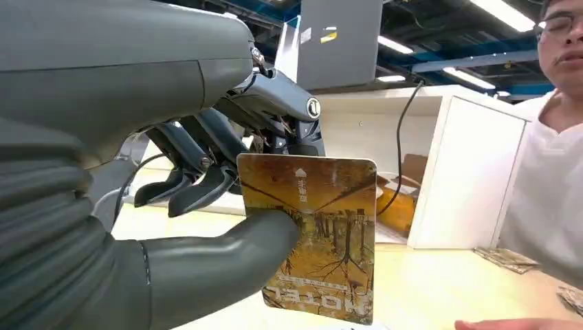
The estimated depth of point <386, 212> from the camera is 55.1 centimeters.
